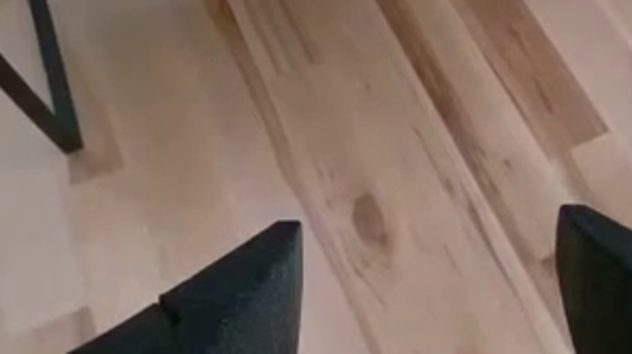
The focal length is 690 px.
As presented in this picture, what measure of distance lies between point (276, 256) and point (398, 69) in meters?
0.355

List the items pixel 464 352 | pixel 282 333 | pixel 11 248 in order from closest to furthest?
pixel 282 333
pixel 464 352
pixel 11 248

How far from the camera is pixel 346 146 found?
1.352ft

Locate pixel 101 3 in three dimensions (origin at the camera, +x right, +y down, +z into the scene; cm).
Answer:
(-14.3, -11.7, 46.5)

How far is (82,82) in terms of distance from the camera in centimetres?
44.2

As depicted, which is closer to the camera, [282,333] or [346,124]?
[282,333]

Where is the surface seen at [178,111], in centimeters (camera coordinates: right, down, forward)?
(-8.3, -4.1, 42.9)

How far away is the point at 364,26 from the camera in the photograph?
442 mm

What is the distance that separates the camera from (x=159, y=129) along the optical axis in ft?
1.397

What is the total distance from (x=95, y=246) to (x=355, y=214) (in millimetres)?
146

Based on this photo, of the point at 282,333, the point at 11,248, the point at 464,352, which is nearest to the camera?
the point at 282,333

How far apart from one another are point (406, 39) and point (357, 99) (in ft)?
0.175

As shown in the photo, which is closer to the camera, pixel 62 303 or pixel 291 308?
pixel 291 308

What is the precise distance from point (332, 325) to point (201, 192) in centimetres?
10.7

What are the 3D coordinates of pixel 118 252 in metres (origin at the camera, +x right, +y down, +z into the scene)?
(-0.109, 0.041, 0.398)

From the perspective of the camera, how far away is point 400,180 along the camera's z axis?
402 mm

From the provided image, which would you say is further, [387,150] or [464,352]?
[387,150]

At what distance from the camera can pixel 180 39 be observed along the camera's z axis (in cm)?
44.9

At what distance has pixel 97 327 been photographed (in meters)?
0.384

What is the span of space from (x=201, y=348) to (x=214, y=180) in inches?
13.71

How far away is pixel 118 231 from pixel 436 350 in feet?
0.615

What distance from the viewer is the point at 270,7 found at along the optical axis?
453 mm

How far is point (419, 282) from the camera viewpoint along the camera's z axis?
1.243ft
